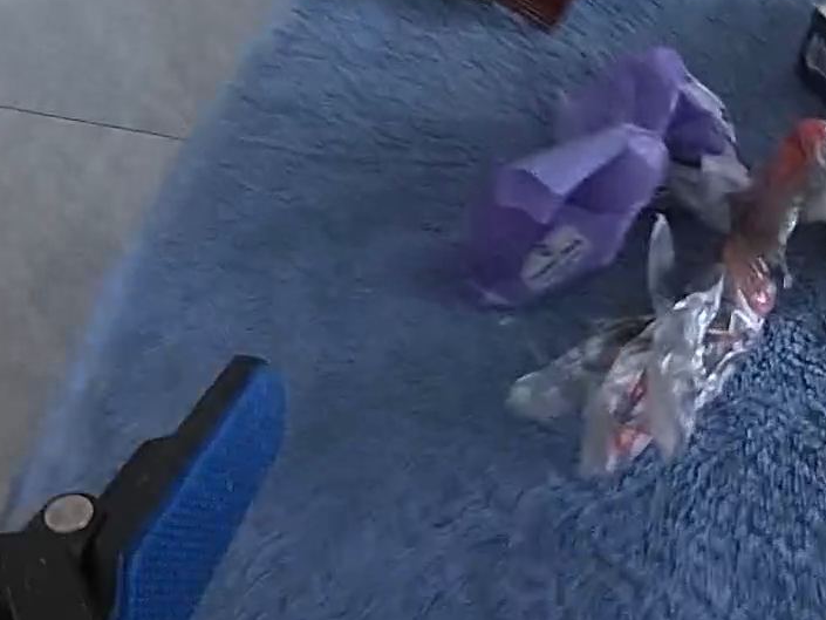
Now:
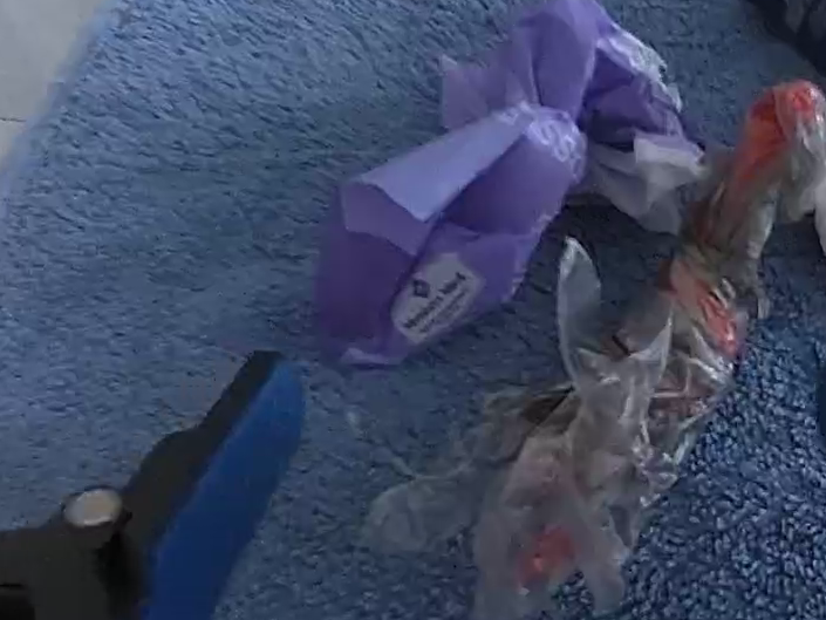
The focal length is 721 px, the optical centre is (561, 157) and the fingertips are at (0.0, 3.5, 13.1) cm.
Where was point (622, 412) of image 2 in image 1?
[687, 333]
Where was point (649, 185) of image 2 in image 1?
[710, 190]
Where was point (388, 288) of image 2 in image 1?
[522, 248]
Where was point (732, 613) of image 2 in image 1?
[755, 500]
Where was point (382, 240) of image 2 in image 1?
[521, 212]
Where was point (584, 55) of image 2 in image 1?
[669, 94]
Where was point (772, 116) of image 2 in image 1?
[798, 143]
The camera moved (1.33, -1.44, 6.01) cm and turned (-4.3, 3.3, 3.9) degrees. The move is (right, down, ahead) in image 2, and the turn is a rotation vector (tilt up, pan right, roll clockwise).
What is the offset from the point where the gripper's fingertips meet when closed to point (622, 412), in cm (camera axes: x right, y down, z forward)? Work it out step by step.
Same point in image 1: (687, 333)
Lens distortion: small
Corrected for the turn = (687, 333) rotated by (4.3, -3.3, -3.9) degrees = (653, 268)
Disparity in y = 268 − 412 = -144 px
Pixels from centre = 268 − 157 = 111 px
Depth = (focal length × move down − pixels from centre × move ahead) / disparity = (721 × (-1.44) − 111 × 6.01) / (-144) = (-1038.24 − 667.11) / (-144) = -1705.35 / (-144) = 11.8 cm
Right of the camera ≈ 1.1 cm
Down from the camera ≈ 4.4 cm
Offset = (right, down, depth) − fingertips = (1.1, 4.4, 11.8) − (0.0, 3.5, 13.1) = (1.1, 0.9, -1.3) cm
Between the fingers? yes
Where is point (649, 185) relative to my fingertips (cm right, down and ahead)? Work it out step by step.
Same point in image 1: (710, 190)
Lens distortion: small
Corrected for the turn = (710, 190) rotated by (4.3, -3.3, -3.9) degrees = (667, 127)
Disparity in y = 127 − 185 = -58 px
Pixels from centre = 127 − 157 = -30 px
Depth = (focal length × move down − pixels from centre × move ahead) / disparity = (721 × (-1.44) − (-30) × 6.01) / (-58) = (-1038.24 − (-180.3)) / (-58) = -857.94 / (-58) = 14.8 cm
Right of the camera = (x − centre x) × depth / focal length = (649 − 561) × 14.8 / 721 = 1.8 cm
Down from the camera = (y − centre y) × depth / focal length = (185 − 157) × 14.8 / 721 = 0.6 cm
Offset = (right, down, depth) − fingertips = (1.8, 0.6, 14.8) − (0.0, 3.5, 13.1) = (1.8, -2.9, 1.7) cm
Between the fingers? no
